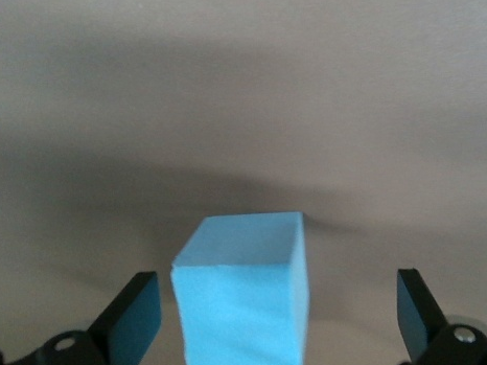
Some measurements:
What lateral correction lines the TCP up with the light blue block @ (238, 276) in inches?
For the light blue block @ (238, 276): 0.8 inches left.
Tell me how much farther the gripper must advance to line up with the light blue block @ (238, 276). Measure in inches.
Around 1.0 inches to go.
